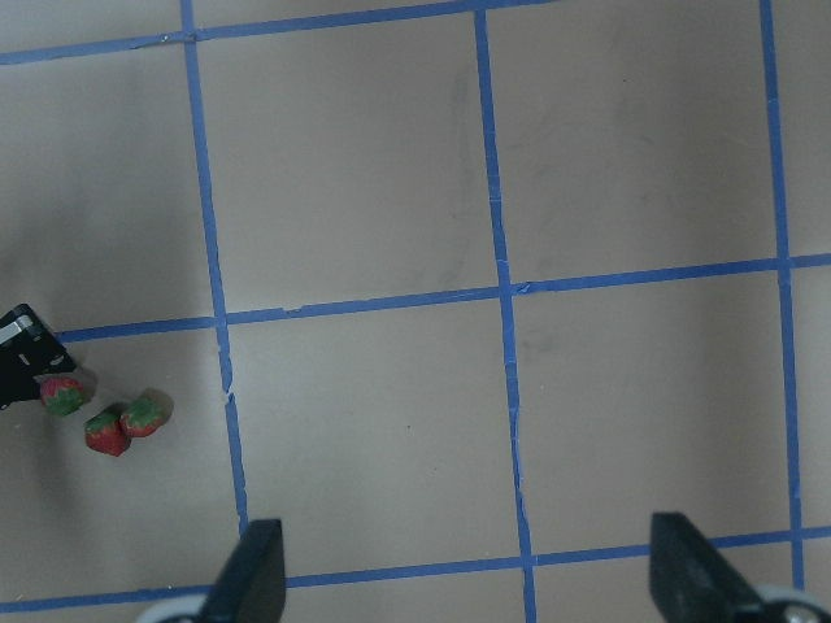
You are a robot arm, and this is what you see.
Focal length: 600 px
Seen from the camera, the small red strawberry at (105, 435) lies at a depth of 49.7 centimetres.
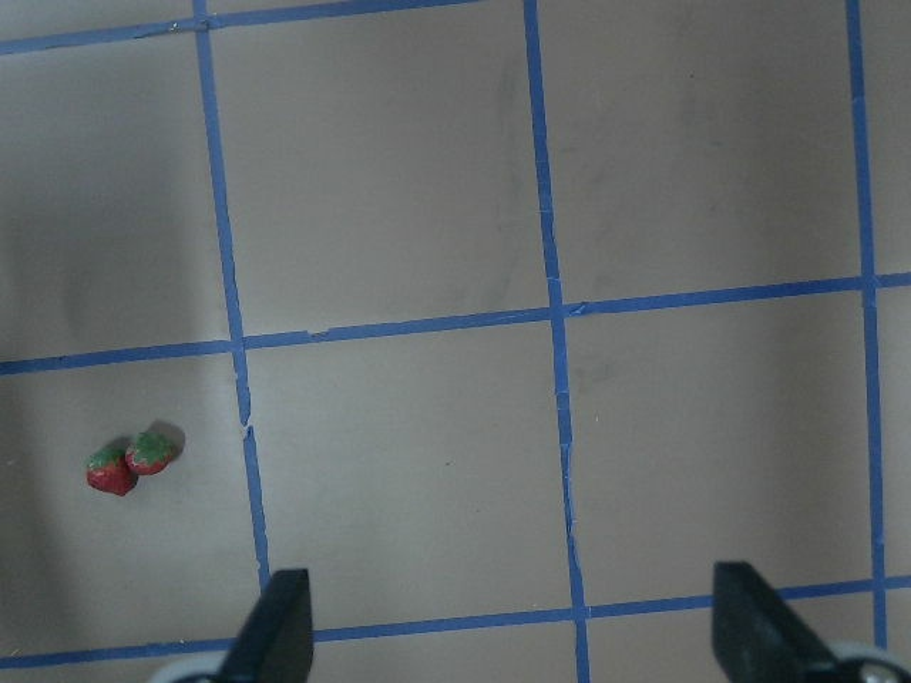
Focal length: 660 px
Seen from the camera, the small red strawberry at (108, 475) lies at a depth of 48.7 centimetres.
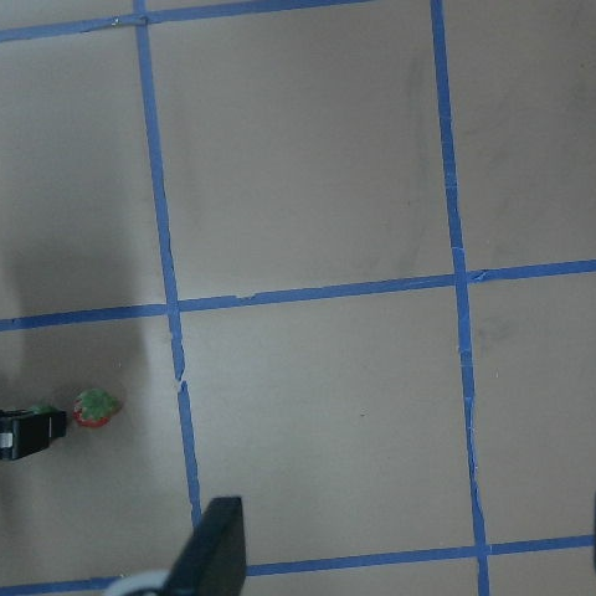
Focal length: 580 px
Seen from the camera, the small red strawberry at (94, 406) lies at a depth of 46.9 centimetres.
